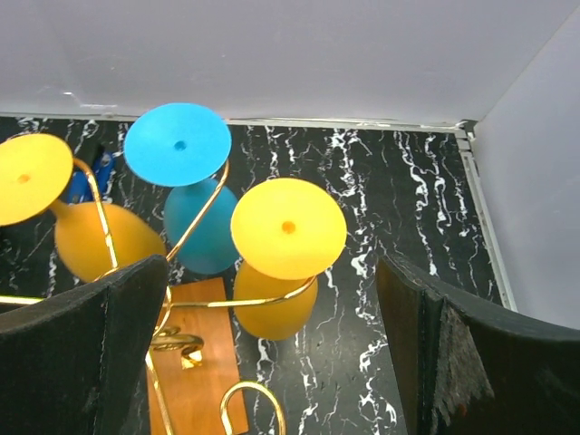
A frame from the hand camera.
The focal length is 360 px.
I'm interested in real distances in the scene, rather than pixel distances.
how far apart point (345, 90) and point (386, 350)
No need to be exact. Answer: Roughly 47 cm.
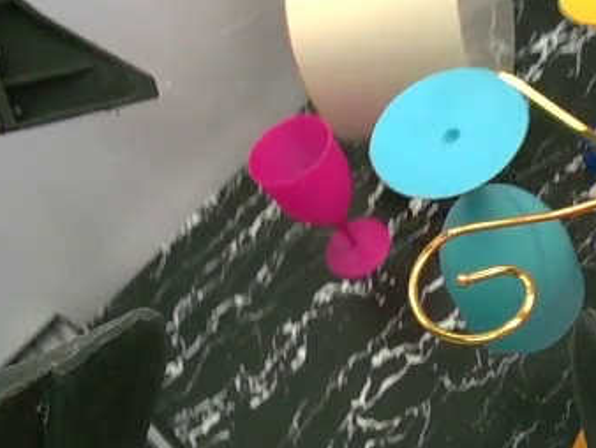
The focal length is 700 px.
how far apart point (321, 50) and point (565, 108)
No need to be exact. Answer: Roughly 28 cm.
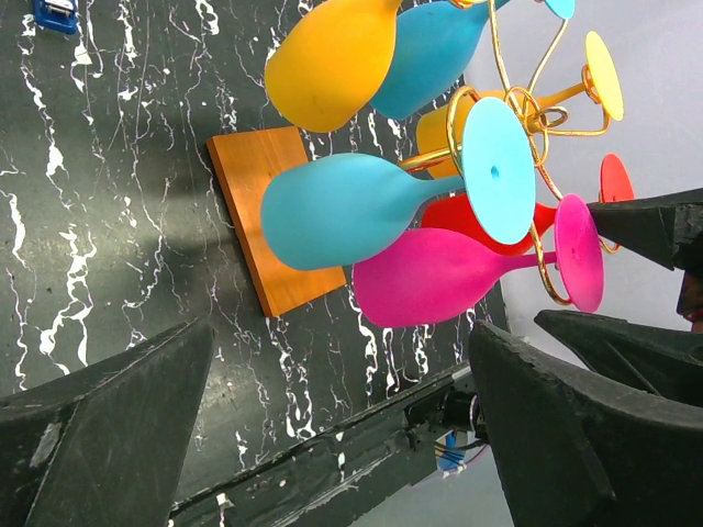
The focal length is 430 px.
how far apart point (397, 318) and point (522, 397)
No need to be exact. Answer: Roughly 25 cm.
